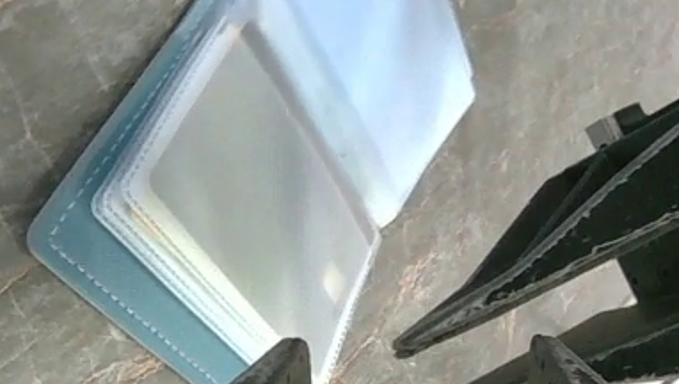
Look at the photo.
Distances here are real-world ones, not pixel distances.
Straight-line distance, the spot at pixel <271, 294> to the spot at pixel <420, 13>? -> 9.8 centimetres
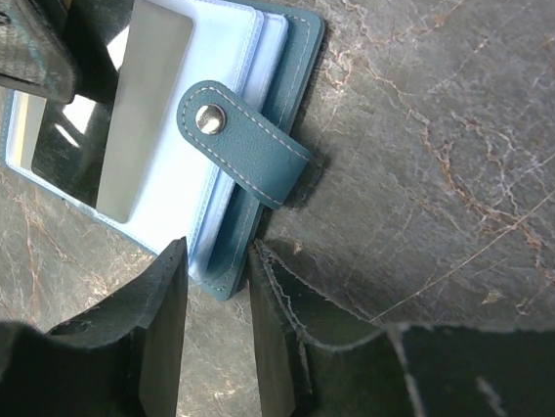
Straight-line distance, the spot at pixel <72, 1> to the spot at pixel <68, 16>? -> 0.6 centimetres
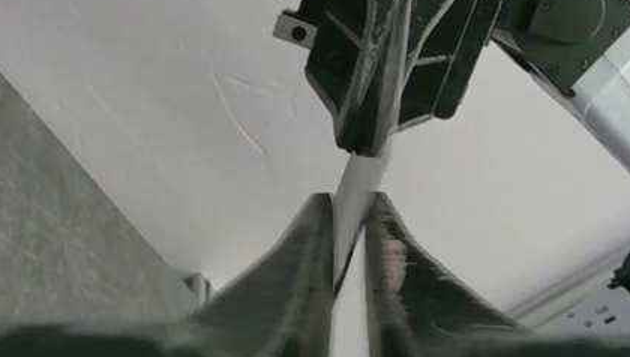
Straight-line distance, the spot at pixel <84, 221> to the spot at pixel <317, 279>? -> 50.2 centimetres
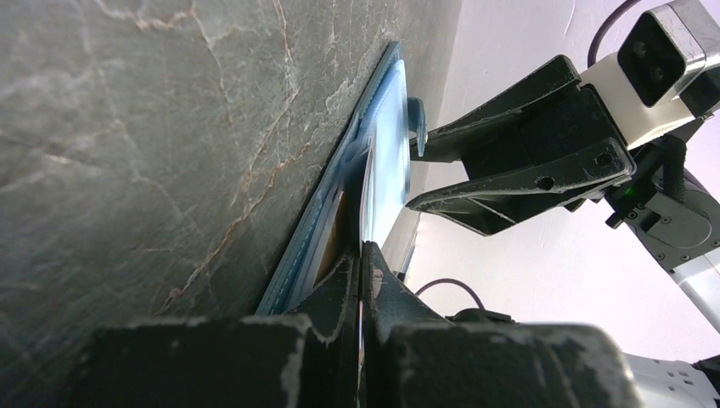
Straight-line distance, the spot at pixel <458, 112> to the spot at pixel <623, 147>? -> 44.2 centimetres
